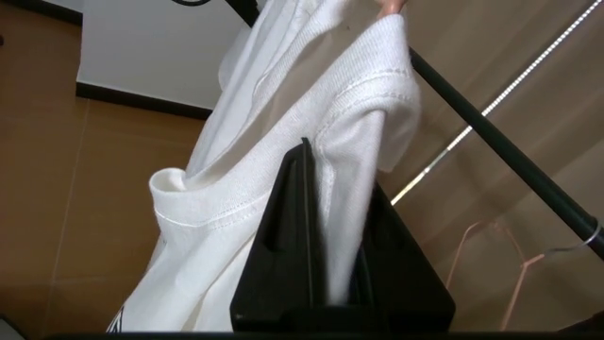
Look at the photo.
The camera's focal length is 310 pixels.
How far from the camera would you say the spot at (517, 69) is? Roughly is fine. ~23 inches.
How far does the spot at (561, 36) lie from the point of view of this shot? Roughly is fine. ~21 inches.
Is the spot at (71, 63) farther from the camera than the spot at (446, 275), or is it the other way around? The spot at (71, 63).
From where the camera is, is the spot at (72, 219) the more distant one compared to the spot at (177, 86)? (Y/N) N.
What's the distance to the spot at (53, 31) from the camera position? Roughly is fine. ~75 inches.
